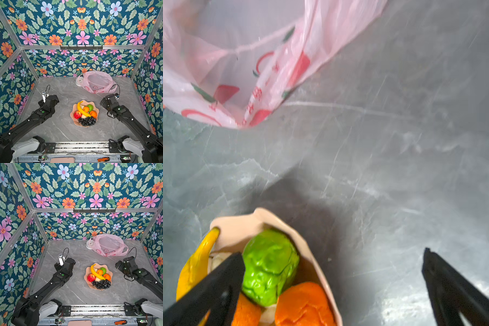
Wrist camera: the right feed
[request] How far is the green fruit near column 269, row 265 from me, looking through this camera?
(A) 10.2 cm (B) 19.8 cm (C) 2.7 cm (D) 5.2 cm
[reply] (B) 19.8 cm
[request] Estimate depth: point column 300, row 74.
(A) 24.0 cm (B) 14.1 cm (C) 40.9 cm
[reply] (A) 24.0 cm
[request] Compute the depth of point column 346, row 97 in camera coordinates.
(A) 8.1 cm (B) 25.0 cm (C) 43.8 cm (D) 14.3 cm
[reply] (B) 25.0 cm
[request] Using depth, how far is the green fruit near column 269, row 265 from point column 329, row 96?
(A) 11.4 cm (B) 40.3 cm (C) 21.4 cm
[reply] (C) 21.4 cm
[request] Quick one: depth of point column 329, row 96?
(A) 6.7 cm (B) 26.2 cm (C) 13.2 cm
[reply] (B) 26.2 cm
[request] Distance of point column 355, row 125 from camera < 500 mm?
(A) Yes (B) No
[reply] (A) Yes
